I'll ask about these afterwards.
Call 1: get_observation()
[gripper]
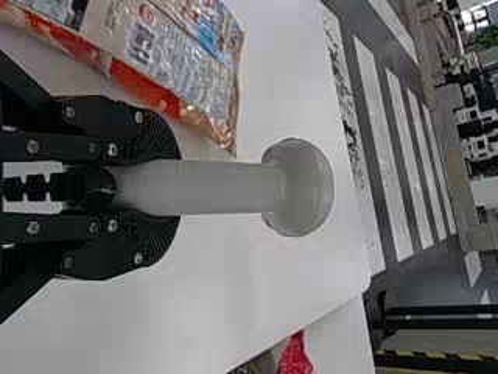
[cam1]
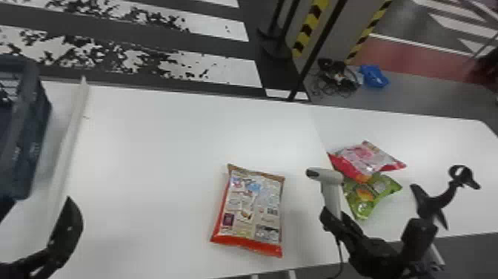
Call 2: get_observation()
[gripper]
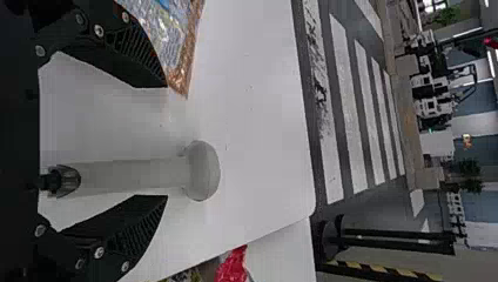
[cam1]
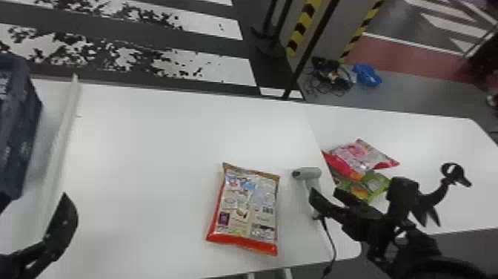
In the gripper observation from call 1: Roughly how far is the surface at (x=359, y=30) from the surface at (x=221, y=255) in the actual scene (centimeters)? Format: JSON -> {"value_cm": 372.9}
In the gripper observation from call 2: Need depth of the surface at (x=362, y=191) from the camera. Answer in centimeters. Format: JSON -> {"value_cm": 314.8}
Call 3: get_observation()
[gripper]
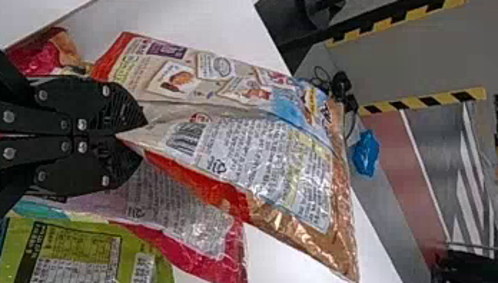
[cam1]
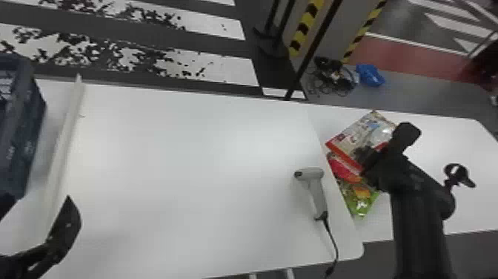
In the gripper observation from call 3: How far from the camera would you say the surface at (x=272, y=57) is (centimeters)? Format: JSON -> {"value_cm": 50.1}
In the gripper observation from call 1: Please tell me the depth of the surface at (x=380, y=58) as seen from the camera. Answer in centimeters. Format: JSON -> {"value_cm": 389.2}
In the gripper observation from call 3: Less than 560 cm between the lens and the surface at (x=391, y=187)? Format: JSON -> {"value": true}
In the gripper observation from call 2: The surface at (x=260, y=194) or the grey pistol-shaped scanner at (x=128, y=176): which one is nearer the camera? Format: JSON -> {"value": "grey pistol-shaped scanner at (x=128, y=176)"}
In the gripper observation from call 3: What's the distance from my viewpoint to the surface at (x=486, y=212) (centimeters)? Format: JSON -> {"value_cm": 705.5}
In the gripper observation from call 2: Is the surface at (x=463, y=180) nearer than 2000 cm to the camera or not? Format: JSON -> {"value": true}
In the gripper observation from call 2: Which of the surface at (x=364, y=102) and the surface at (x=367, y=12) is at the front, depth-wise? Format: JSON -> {"value": "surface at (x=364, y=102)"}
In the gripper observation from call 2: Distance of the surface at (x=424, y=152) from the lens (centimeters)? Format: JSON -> {"value_cm": 742.1}
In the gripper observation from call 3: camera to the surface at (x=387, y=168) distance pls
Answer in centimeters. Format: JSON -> {"value_cm": 285.8}
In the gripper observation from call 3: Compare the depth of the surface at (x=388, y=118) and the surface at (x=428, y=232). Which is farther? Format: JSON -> {"value": "surface at (x=428, y=232)"}
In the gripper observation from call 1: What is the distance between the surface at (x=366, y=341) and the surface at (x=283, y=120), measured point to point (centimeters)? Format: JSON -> {"value_cm": 46.1}
